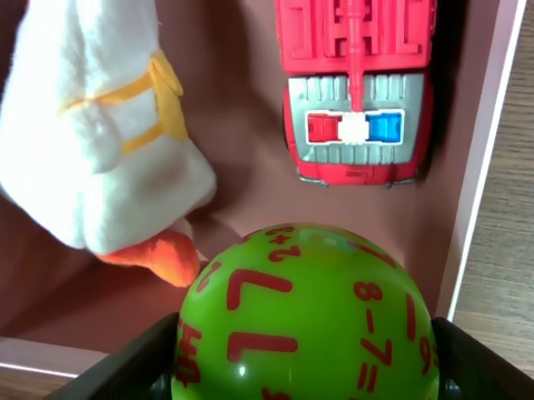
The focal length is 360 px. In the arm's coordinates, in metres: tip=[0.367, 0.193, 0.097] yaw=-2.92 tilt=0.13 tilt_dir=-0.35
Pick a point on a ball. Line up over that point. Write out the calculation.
Ball: pixel (305, 328)
Where the gripper would land: (335, 193)
Error right in the picture ~ 0.001 m
Error up in the picture ~ 0.017 m, ignoring height (the point only appears below the landing spot because of the viewpoint)
Picture right, in the arm's axes = (cos(yaw), sin(yaw)) = (cos(-2.92), sin(-2.92)) = (-0.976, -0.220)
Picture up, in the arm's axes = (-sin(yaw), cos(yaw)) = (0.220, -0.976)
Move = error right * picture right + error up * picture up = 0.001 * (-0.976, -0.220) + 0.017 * (0.220, -0.976) = (0.003, -0.017) m
Target = tip + move = (0.367, 0.193) + (0.003, -0.017) = (0.370, 0.176) m
Length of the move = sqrt(0.003**2 + (-0.017)**2) = 0.017 m
Already lined up (within 0.02 m)? 0.017 < 0.02, so yes
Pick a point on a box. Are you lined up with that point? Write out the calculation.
Box: pixel (55, 307)
Where the gripper would land: (335, 193)
Error right in the picture ~ -0.136 m
Error up in the picture ~ -0.047 m
Picture right, in the arm's axes = (cos(yaw), sin(yaw)) = (cos(-2.92), sin(-2.92)) = (-0.976, -0.220)
Picture up, in the arm's axes = (-sin(yaw), cos(yaw)) = (0.220, -0.976)
Move = error right * picture right + error up * picture up = -0.136 * (-0.976, -0.220) + (-0.047) * (0.220, -0.976) = (0.122, 0.076) m
Target = tip + move = (0.367, 0.193) + (0.122, 0.076) = (0.489, 0.269) m
Length of the move = sqrt(0.122**2 + 0.076**2) = 0.144 m
Lined up (within 0.02 m)? 0.144 >= 0.02, so no
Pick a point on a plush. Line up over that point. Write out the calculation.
Plush: pixel (99, 166)
Where the gripper would land: (335, 193)
Error right in the picture ~ -0.081 m
Error up in the picture ~ 0.032 m
Picture right, in the arm's axes = (cos(yaw), sin(yaw)) = (cos(-2.92), sin(-2.92)) = (-0.976, -0.220)
Picture up, in the arm's axes = (-sin(yaw), cos(yaw)) = (0.220, -0.976)
Move = error right * picture right + error up * picture up = -0.081 * (-0.976, -0.220) + 0.032 * (0.220, -0.976) = (0.086, -0.013) m
Target = tip + move = (0.367, 0.193) + (0.086, -0.013) = (0.453, 0.180) m
Length of the move = sqrt(0.086**2 + (-0.013)**2) = 0.087 m
Already lined up (within 0.02 m)? 0.087 >= 0.02, so no
